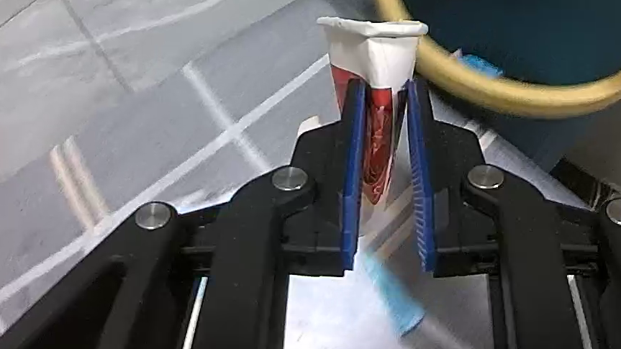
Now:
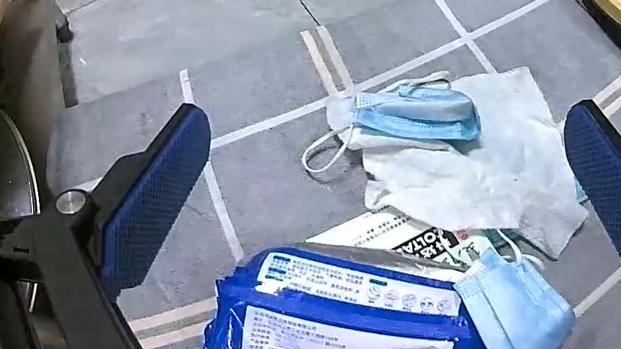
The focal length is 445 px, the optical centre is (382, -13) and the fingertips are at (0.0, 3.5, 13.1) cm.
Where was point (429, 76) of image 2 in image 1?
[190, 195]
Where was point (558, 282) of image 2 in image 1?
out of view
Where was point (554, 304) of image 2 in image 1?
out of view
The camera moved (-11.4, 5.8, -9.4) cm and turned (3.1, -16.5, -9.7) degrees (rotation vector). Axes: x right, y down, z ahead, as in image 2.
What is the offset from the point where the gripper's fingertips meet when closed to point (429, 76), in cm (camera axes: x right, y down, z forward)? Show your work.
Same point in image 1: (190, 195)
Lens distortion: too large to triangulate
Depth by eye ~ 36.5 cm
Right of the camera ~ 3.9 cm
Down from the camera ~ 7.5 cm
Offset = (right, down, depth) - fingertips = (3.9, 7.5, 36.5) - (0.0, 3.5, 13.1) = (3.9, 4.0, 23.4) cm
Is that point where the fingertips would close? no
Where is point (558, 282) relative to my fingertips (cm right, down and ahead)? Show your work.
Same point in image 1: out of view, so can't triangulate
Depth by eye ~ 24.0 cm
Right of the camera ~ 12.2 cm
Down from the camera ~ 20.5 cm
Offset = (right, down, depth) - fingertips = (12.2, 20.5, 24.0) - (0.0, 3.5, 13.1) = (12.2, 17.0, 10.9) cm
Is that point where the fingertips would close? no
